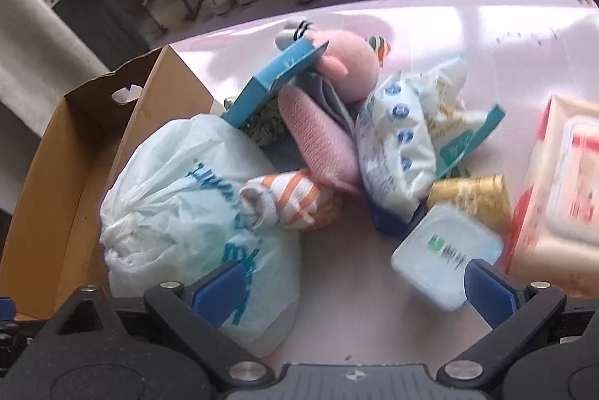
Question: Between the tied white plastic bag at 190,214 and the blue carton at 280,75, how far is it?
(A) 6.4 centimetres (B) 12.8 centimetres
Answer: (B)

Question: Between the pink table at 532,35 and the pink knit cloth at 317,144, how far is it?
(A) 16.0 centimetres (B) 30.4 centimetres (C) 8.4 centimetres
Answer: (B)

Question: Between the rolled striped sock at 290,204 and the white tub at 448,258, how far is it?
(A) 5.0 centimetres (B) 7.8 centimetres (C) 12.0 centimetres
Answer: (C)

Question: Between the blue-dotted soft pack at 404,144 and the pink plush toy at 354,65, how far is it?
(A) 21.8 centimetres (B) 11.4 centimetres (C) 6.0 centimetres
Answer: (B)

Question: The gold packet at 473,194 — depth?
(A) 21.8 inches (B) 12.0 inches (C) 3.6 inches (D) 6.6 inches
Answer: (B)

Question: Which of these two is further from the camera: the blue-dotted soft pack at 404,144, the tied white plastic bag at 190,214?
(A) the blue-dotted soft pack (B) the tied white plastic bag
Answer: (A)

